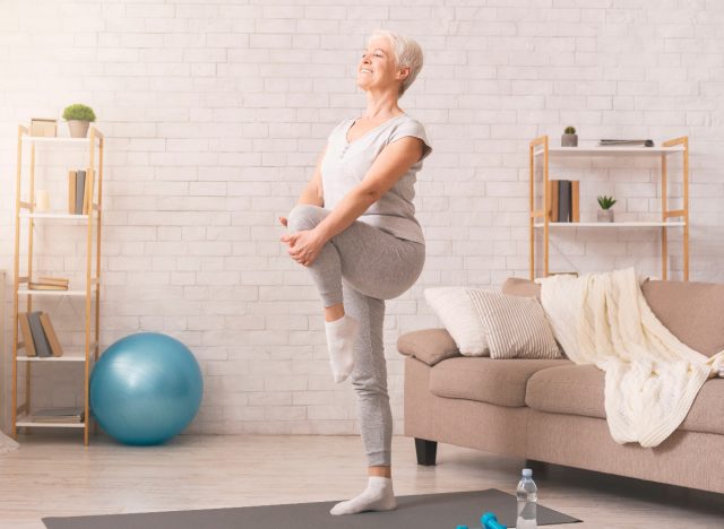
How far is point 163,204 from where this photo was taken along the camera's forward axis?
17.5 feet

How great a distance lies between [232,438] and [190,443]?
29 centimetres

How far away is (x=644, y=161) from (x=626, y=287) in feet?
4.27

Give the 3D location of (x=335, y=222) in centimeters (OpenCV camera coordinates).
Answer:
(-8, -12, 295)

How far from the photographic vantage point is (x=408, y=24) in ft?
17.8

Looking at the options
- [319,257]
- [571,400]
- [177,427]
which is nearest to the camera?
[319,257]

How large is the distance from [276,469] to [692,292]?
1948 mm

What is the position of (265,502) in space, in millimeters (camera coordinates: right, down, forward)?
(-340, 837, 3520)

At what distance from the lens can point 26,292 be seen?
491 centimetres

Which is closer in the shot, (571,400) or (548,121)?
(571,400)

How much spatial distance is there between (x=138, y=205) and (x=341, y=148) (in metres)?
2.33

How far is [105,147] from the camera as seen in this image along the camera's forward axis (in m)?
5.33

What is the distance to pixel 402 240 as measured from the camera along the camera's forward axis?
3180 mm

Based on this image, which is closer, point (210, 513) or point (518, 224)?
point (210, 513)

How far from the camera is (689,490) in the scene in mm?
3867

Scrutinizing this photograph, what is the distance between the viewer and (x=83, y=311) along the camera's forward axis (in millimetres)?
5324

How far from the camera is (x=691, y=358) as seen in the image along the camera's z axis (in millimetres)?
4059

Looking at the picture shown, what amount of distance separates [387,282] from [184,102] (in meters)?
2.65

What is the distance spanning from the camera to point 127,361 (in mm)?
4758

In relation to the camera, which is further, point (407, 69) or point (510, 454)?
point (510, 454)

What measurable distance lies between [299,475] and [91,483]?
32.7 inches

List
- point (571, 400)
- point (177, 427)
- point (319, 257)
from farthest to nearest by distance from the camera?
point (177, 427) > point (571, 400) > point (319, 257)

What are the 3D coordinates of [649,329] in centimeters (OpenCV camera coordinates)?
(123, 28, 429)
